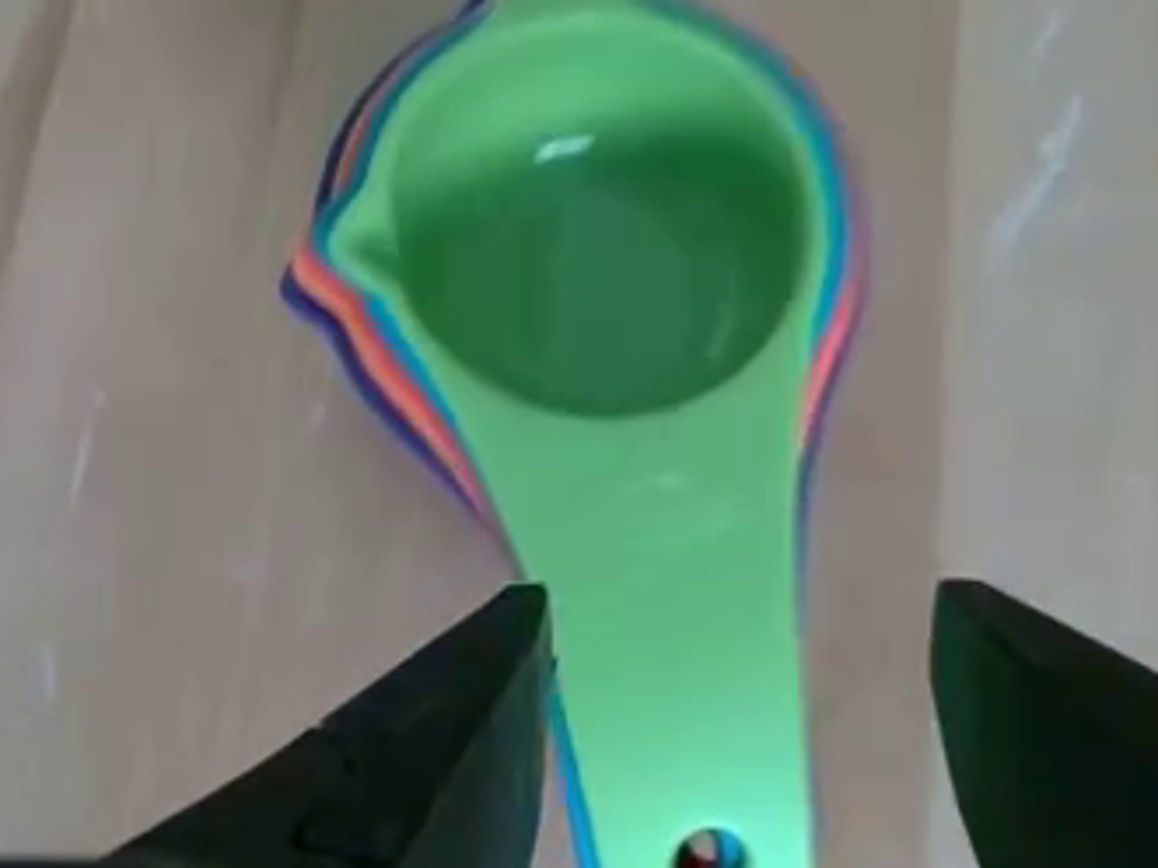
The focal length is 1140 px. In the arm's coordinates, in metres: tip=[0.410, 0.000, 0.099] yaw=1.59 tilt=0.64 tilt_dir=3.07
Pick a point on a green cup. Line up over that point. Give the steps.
Green cup: pixel (589, 253)
Where the gripper would land: (688, 660)
Offset right in the image ≈ -0.013 m
Offset up in the image ≈ 0.064 m
Image right, in the arm's axes = (cos(yaw), sin(yaw)) = (cos(1.59), sin(1.59)) = (-0.019, 1.000)
Image up, in the arm's axes = (-sin(yaw), cos(yaw)) = (-1.000, -0.019)
Move = offset right * image right + offset up * image up = -0.013 * (-0.019, 1.000) + 0.064 * (-1.000, -0.019) = (-0.064, -0.014) m
Target = tip + move = (0.410, 0.000) + (-0.064, -0.014) = (0.346, -0.014) m
Length of the move = sqrt((-0.064)^2 + (-0.014)^2) = 0.066 m
Lined up already (within 0.02 m)? 0.066 >= 0.02, so no
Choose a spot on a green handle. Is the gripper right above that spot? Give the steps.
Green handle: pixel (694, 743)
Where the gripper would land: (688, 660)
Offset right in the image ≈ 0.001 m
Offset up in the image ≈ -0.010 m
Image right, in the arm's axes = (cos(yaw), sin(yaw)) = (cos(1.59), sin(1.59)) = (-0.019, 1.000)
Image up, in the arm's axes = (-sin(yaw), cos(yaw)) = (-1.000, -0.019)
Move = offset right * image right + offset up * image up = 0.001 * (-0.019, 1.000) + (-0.010) * (-1.000, -0.019) = (0.010, 0.001) m
Target = tip + move = (0.410, 0.000) + (0.010, 0.001) = (0.420, 0.001) m
Length of the move = sqrt(0.010^2 + 0.001^2) = 0.010 m
Lined up (within 0.02 m)? 0.010 < 0.02, so yes
